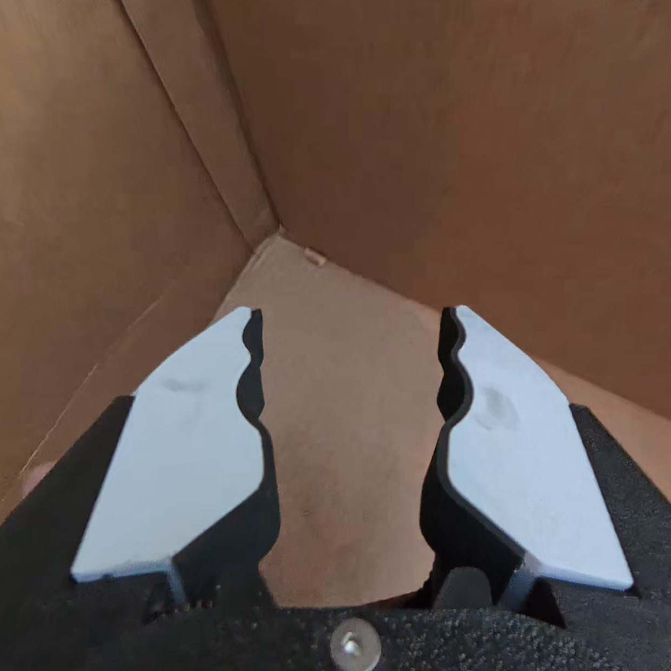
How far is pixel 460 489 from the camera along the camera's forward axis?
0.071 metres

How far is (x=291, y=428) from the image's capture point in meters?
0.259

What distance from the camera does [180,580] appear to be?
2.50 inches

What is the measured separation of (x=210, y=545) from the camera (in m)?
0.065

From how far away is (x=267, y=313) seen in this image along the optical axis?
284mm

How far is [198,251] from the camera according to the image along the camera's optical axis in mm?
245

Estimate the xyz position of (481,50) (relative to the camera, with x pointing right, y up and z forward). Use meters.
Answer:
(0.040, 0.077, 0.119)

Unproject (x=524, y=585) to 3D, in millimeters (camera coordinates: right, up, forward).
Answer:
(27, -36, 61)

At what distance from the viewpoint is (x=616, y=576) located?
0.059 m

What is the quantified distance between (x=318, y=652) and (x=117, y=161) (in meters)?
0.177

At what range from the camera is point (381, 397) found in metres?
0.259

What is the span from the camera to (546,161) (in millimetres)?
137

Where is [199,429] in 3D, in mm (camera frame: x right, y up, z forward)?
(-25, -18, 84)
